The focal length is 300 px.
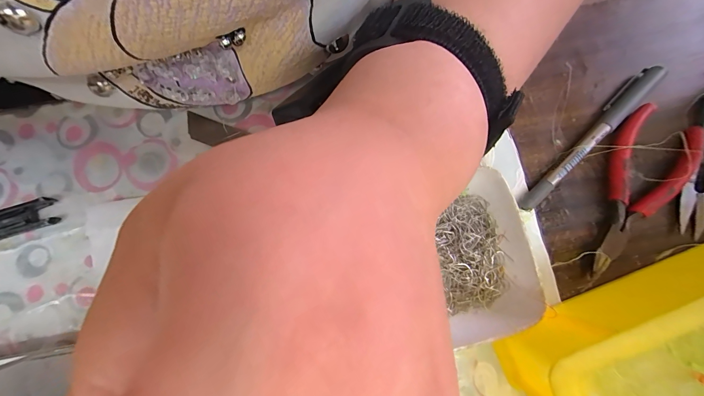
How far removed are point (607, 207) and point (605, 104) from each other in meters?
0.07

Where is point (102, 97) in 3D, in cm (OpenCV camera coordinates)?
(-15.7, -6.3, 19.1)

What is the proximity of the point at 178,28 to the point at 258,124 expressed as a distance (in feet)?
0.29

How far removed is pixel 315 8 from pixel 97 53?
9.4 cm

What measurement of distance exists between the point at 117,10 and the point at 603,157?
10.99 inches

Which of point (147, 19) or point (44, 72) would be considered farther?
point (44, 72)

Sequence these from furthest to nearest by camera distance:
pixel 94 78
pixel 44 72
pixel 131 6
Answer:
1. pixel 94 78
2. pixel 44 72
3. pixel 131 6

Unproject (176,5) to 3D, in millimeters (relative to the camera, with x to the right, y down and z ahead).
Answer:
(-65, -72, 113)

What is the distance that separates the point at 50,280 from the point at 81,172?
0.07 m

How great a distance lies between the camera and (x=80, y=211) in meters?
0.20

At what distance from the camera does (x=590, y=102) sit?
8.56 inches

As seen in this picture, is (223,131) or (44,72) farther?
(223,131)

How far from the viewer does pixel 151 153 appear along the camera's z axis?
209 millimetres

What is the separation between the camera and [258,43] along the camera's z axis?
16.1 centimetres

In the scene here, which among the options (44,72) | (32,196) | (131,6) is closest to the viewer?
(131,6)

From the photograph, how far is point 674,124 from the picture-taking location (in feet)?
0.74

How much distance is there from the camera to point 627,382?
181 millimetres

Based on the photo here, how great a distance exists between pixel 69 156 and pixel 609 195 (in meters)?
0.37

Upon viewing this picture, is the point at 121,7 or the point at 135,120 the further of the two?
the point at 135,120

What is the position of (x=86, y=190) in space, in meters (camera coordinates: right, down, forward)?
(-0.179, -0.005, 0.205)

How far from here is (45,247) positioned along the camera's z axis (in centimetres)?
20.0

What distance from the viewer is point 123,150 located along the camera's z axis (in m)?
0.21

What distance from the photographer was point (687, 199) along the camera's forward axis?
20.6 cm
